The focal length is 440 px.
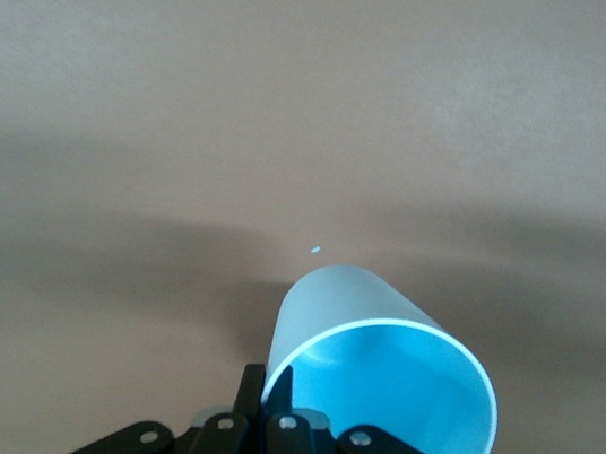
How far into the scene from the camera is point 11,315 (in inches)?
13.57

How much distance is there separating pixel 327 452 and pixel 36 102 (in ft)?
1.035

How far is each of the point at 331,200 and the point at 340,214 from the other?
13mm

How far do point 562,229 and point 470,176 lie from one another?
8.8 cm

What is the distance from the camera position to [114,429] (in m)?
0.371

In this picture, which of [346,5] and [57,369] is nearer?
[346,5]

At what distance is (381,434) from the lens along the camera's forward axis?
0.110m

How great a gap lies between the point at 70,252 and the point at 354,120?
0.239m

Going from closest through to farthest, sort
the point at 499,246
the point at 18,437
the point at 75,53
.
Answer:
1. the point at 75,53
2. the point at 499,246
3. the point at 18,437

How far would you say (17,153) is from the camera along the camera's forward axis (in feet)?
1.039

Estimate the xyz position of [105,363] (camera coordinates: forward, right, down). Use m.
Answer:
(0.357, -0.165, 0.114)

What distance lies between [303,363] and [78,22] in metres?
0.272

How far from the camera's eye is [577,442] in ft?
1.284

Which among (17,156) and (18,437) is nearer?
(17,156)

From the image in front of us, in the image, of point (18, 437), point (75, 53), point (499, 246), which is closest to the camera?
point (75, 53)

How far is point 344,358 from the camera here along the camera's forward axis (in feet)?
0.719

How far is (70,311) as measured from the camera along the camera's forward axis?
1.134ft

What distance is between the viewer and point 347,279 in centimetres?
18.0

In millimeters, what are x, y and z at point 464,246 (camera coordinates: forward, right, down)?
(346, 126, 16)

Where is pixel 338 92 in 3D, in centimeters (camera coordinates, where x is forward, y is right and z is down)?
(31.6, 2.5, -9.6)

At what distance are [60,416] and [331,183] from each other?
1.001ft

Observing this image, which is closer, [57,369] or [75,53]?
[75,53]

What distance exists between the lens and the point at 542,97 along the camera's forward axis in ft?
1.058
